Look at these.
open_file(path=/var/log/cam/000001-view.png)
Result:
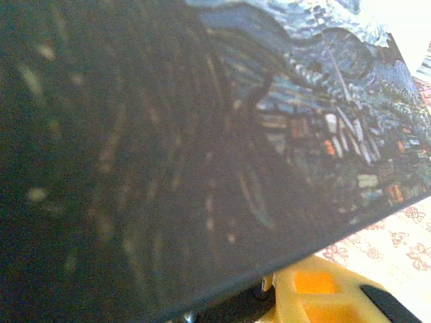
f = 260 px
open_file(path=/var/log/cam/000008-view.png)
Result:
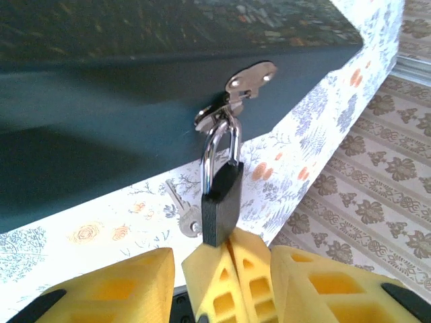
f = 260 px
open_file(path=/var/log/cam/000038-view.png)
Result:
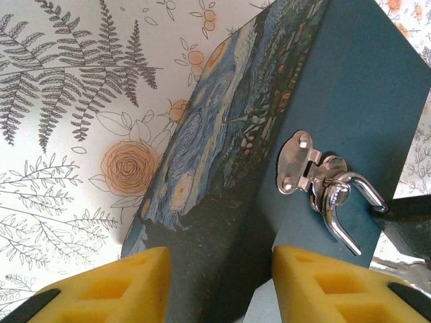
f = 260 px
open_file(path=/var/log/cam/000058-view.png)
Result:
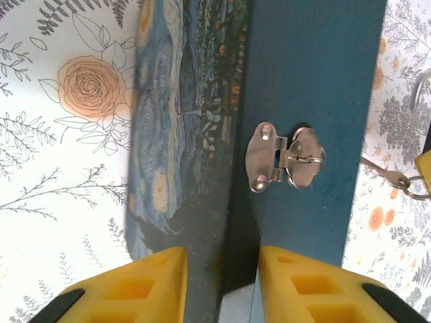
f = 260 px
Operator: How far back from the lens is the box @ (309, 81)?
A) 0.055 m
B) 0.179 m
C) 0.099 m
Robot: C)
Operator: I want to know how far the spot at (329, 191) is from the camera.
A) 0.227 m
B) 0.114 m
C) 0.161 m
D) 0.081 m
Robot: B)
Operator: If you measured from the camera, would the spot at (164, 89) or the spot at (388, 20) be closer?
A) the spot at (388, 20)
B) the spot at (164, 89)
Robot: B)
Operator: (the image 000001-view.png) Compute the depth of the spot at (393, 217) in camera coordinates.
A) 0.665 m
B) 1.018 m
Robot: A)
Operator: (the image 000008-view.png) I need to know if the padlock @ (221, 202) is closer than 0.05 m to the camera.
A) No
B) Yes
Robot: A)
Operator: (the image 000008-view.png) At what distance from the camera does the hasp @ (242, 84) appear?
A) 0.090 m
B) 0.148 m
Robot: A)
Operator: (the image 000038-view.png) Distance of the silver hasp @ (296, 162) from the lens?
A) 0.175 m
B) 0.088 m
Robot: B)
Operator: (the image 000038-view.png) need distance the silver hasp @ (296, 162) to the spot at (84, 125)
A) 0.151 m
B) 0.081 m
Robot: A)
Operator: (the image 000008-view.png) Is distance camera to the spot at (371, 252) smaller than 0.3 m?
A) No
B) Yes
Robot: A)
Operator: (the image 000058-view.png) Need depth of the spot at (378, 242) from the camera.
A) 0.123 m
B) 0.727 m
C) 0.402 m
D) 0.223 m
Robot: C)
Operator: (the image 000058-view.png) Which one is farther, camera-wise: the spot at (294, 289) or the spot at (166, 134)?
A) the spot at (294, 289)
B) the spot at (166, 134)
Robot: B)
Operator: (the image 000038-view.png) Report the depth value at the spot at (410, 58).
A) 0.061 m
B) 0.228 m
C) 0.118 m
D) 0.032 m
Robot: C)
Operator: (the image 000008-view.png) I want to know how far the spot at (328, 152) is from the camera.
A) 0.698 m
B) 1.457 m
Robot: A)
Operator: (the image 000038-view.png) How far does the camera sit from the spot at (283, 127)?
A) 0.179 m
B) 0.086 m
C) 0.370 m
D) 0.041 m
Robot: B)
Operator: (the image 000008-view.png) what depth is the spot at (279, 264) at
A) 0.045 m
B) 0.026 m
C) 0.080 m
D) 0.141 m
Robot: C)
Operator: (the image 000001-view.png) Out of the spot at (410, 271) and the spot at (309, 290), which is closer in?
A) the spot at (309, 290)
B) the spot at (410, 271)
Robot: A)
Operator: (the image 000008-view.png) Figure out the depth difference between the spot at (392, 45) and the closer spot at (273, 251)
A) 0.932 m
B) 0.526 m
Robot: B)
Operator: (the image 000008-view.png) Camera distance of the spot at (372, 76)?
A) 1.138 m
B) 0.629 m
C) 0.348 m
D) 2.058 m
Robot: B)
